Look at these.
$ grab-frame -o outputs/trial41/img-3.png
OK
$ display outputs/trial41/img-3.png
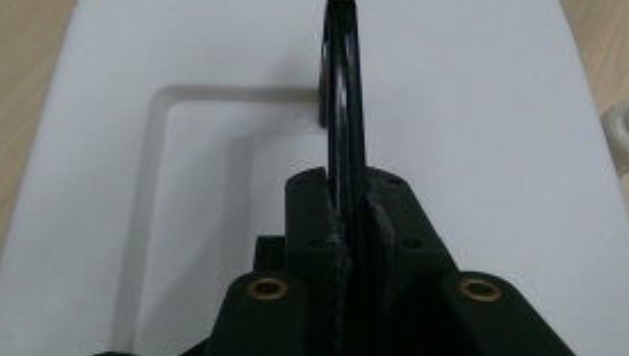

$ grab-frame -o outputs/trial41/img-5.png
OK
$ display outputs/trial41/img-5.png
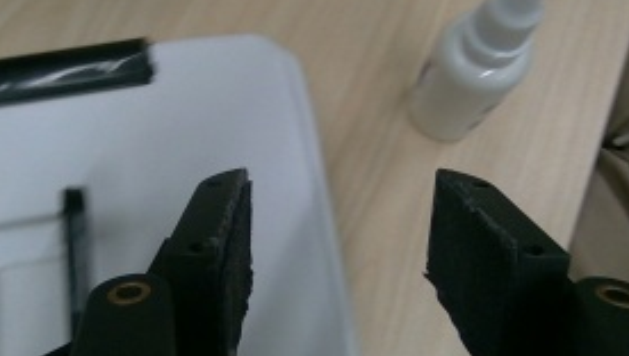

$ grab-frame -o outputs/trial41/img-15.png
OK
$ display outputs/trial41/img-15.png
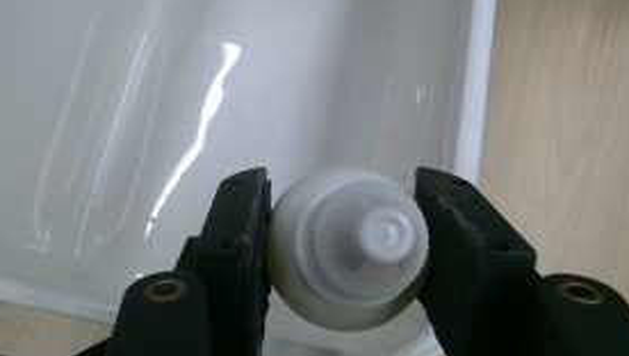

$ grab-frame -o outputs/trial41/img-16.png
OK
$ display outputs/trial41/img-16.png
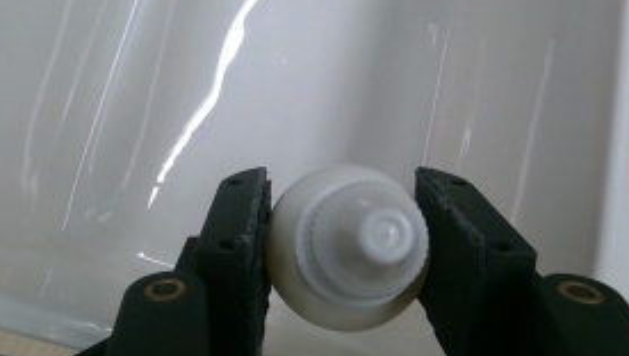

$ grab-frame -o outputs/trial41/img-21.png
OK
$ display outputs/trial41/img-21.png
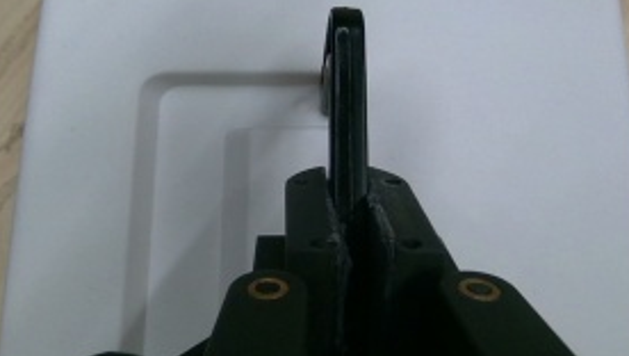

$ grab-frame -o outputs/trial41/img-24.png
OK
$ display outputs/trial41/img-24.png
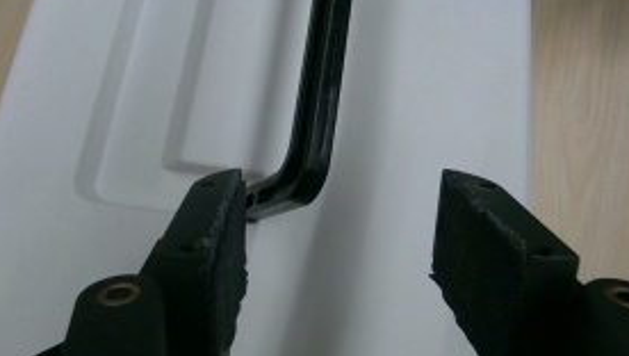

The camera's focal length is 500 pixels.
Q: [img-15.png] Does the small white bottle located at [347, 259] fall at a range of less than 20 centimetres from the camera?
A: Yep.
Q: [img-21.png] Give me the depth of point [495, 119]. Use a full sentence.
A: Relative to the camera, point [495, 119] sits at a depth of 12.7 centimetres.
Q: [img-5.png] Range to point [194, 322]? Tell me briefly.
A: The range from the camera to point [194, 322] is 7.3 centimetres.
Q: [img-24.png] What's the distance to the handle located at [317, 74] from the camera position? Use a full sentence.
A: From the lens, the handle located at [317, 74] is about 12.1 centimetres away.
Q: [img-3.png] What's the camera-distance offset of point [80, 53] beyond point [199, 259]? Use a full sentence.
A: Behind point [199, 259], at a greater camera distance, sits point [80, 53], by 2.5 centimetres.
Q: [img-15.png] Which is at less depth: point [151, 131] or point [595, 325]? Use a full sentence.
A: Checking point [151, 131] against point [595, 325], the one with less depth is point [595, 325].
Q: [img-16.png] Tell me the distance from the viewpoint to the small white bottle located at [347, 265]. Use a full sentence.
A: The small white bottle located at [347, 265] sits 8.1 centimetres from the camera.
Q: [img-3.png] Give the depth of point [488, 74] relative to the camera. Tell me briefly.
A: The camera's distance to point [488, 74] comes out to 16.8 centimetres.
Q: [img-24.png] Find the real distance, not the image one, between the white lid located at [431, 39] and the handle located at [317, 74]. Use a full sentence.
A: The handle located at [317, 74] lies at a distance from the white lid located at [431, 39] of about 6.6 centimetres.
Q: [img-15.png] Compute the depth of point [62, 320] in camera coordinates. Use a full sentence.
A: Seen from the camera, point [62, 320] lies at a depth of 24.8 centimetres.
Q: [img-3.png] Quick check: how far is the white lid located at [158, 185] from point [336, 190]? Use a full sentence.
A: The direct distance between the white lid located at [158, 185] and point [336, 190] works out to 6.8 centimetres.
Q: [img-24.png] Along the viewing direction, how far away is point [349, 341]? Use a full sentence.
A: By my estimate, point [349, 341] is 14.2 centimetres from the camera.
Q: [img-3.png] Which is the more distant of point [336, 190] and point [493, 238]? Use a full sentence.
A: Seen from the camera, of point [336, 190] and point [493, 238] the further one is point [493, 238].
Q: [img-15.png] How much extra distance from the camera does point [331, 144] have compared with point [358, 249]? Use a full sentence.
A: Subtracting the depth of point [358, 249] from that of point [331, 144] gives 20.0 centimetres.
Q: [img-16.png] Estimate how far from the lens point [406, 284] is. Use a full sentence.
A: Seen from the camera, point [406, 284] lies at a depth of 8.5 centimetres.
